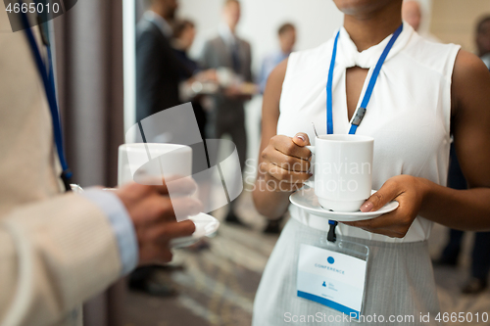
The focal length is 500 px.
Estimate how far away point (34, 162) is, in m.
0.52
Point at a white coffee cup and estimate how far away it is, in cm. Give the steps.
Location: (342, 170)
Opposite edges: (340, 210), (344, 135)
Size in the image = √((344 - 340)² + (210 - 135)²) = 75 px
Real size ≈ 9.8 cm
Depth = focal length · real size / size in the image = 500 · 9.8 / 75 = 65.3 cm
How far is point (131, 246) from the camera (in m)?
0.46
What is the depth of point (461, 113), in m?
0.74
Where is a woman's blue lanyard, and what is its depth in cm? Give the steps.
Location: (360, 110)
Opposite edges: (328, 239), (401, 25)
Size in the image = √((401 - 328)² + (239 - 25)²) = 226 px
Real size ≈ 33.0 cm
Depth = focal length · real size / size in the image = 500 · 33.0 / 226 = 73.0 cm
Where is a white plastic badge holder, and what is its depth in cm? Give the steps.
Location: (334, 275)
Opposite edges: (304, 244), (363, 310)
Size in the image = √((363 - 304)² + (310 - 244)²) = 89 px
Real size ≈ 13.4 cm
Depth = focal length · real size / size in the image = 500 · 13.4 / 89 = 75.3 cm
